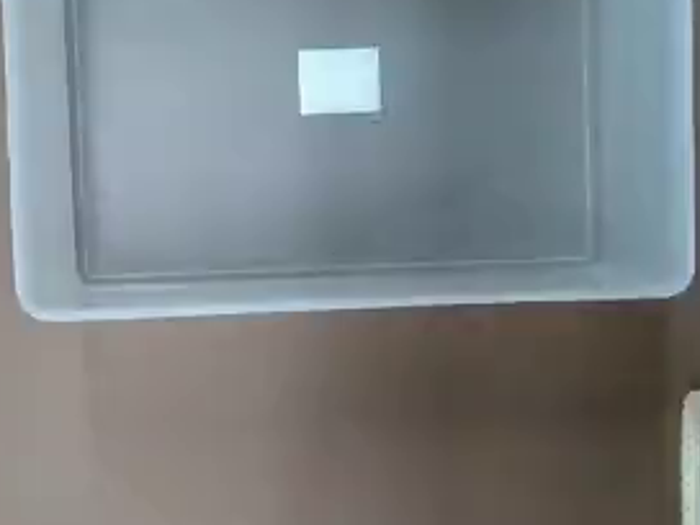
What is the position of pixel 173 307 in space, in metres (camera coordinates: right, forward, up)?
(-0.086, 0.479, -0.022)

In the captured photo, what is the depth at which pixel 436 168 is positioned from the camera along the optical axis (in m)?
0.58

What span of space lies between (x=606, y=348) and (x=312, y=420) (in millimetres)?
173

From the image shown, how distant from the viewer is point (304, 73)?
568mm

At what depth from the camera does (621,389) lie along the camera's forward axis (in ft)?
1.94

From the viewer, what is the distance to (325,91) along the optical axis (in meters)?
0.57

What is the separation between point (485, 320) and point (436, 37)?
0.533ft

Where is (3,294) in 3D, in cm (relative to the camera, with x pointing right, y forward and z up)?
(-19.7, 55.3, -1.8)

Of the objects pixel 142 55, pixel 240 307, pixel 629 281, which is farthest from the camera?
pixel 142 55

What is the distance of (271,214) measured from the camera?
569 millimetres

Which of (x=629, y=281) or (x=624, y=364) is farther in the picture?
(x=624, y=364)

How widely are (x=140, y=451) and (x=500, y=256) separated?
23.5 cm

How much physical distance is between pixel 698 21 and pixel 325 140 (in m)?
0.22

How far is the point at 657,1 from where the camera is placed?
0.51 metres

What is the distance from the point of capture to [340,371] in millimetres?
573

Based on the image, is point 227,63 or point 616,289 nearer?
point 616,289

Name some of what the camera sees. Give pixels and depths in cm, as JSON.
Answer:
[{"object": "box", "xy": [346, 47], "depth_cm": 57.0}]

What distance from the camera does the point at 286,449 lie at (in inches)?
22.48
